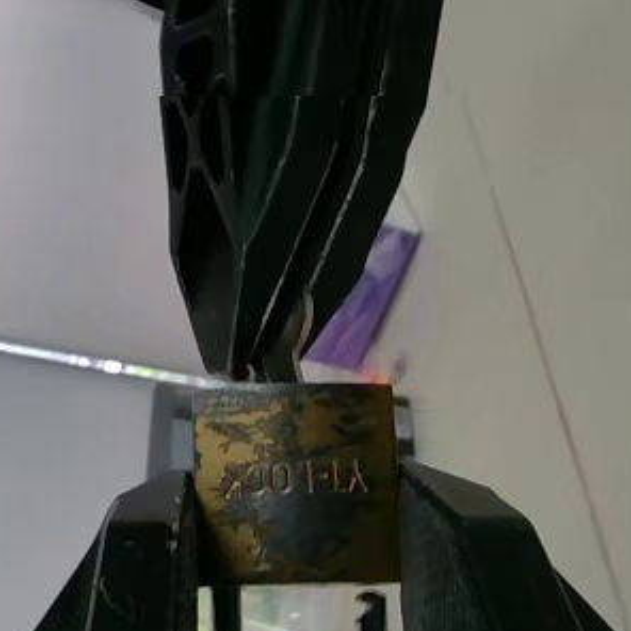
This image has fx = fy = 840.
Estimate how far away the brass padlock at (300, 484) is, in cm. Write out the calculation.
Actual size ~ 2.3 cm
Edges: (196, 487), (398, 482)
Size in the image = sqrt((398 - 196)**2 + (487 - 482)**2) = 202 px
Distance = focal length * actual size / size in the image = 840 * 2.3 / 202 = 9.6 cm
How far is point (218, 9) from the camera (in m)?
0.100
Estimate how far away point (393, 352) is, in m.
0.537
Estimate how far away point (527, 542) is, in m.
0.074
